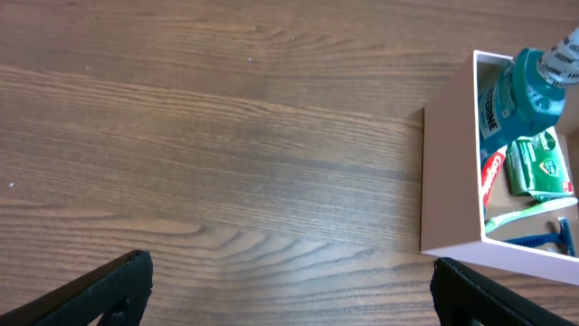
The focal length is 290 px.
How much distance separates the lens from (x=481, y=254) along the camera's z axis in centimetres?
25.4

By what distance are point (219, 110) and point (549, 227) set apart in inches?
15.89

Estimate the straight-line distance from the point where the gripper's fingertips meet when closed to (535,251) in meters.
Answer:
0.219

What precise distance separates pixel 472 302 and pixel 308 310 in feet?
0.780

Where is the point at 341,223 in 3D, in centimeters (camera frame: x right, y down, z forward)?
(5.5, 6.4, 31.8)

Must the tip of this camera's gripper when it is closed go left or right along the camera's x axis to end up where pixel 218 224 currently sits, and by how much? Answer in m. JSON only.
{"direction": "left", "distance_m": 0.075}

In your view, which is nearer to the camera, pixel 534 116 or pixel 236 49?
pixel 534 116

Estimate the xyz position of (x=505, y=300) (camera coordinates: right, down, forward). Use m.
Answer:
(0.048, 0.031, 0.065)

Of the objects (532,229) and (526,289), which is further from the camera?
(532,229)

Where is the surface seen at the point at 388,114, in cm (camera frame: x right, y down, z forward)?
(12.4, -6.2, 37.1)

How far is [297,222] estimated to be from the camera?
1.034 ft

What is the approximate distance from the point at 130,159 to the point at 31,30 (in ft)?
0.810

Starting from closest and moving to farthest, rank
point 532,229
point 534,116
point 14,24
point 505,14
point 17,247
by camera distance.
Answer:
1. point 534,116
2. point 17,247
3. point 532,229
4. point 14,24
5. point 505,14

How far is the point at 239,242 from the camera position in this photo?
0.304 metres

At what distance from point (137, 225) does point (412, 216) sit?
295mm

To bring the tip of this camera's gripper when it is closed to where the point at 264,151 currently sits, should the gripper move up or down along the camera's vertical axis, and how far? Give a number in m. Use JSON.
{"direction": "up", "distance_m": 0.048}

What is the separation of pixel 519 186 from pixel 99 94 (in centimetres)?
50.3

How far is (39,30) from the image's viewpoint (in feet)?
1.276

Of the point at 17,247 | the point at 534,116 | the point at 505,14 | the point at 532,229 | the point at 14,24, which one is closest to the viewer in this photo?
the point at 534,116

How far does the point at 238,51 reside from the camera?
39.4 centimetres

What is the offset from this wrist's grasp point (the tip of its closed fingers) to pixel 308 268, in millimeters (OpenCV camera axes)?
(19, 73, 204)

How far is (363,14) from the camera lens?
43.2 centimetres

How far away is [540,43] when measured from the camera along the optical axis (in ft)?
1.413

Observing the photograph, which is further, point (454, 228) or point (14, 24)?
point (14, 24)

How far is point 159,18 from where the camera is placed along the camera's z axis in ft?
1.337

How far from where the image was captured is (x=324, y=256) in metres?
0.304

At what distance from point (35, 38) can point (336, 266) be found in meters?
0.477
